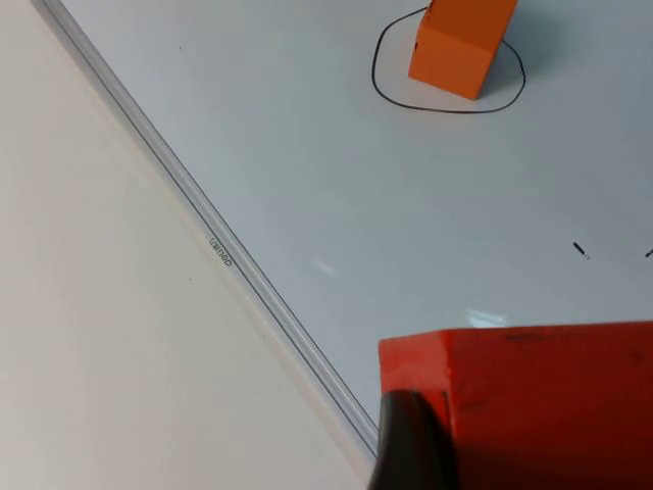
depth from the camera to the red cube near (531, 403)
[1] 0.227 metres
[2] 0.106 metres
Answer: 2
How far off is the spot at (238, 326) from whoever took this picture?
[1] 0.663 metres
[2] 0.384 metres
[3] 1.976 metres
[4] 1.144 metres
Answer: 2
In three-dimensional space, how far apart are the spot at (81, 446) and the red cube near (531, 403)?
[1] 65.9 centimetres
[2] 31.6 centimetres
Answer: 2
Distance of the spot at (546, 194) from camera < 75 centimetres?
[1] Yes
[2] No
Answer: 1
